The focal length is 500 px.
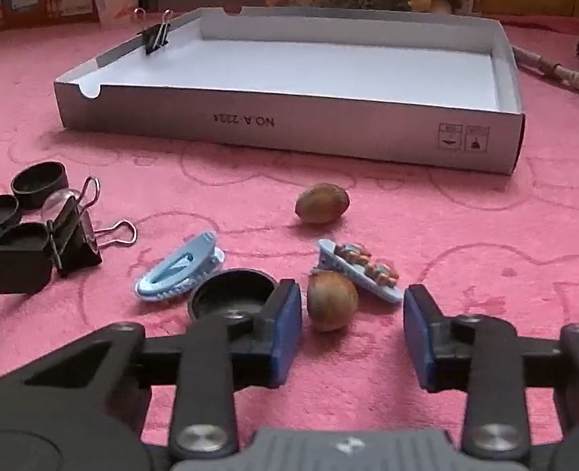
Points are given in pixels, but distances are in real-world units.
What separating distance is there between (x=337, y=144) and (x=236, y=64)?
0.619 ft

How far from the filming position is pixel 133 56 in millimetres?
394

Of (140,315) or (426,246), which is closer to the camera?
(140,315)

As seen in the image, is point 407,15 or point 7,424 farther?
point 407,15

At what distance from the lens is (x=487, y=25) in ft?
1.303

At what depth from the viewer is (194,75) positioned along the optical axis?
39.4cm

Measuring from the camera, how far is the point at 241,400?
15.5cm

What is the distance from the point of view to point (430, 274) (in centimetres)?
19.5

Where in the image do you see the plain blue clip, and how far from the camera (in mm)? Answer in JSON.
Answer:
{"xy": [180, 267], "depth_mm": 194}

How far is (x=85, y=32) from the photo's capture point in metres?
0.596

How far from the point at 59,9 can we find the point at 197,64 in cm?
42.3

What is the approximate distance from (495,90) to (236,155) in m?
0.200

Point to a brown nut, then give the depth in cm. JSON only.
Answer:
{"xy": [332, 300], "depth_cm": 16.8}

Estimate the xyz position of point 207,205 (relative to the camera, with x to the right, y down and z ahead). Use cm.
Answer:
(-4.0, -1.4, 24.6)

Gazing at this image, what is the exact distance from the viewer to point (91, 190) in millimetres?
262

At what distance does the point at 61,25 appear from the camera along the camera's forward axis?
2.179 feet

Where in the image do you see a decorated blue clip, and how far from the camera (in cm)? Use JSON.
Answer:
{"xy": [359, 269], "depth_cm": 18.4}

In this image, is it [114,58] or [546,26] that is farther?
[546,26]

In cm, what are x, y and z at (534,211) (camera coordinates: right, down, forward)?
(11.6, -0.9, 22.0)

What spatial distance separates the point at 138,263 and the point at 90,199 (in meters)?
0.064
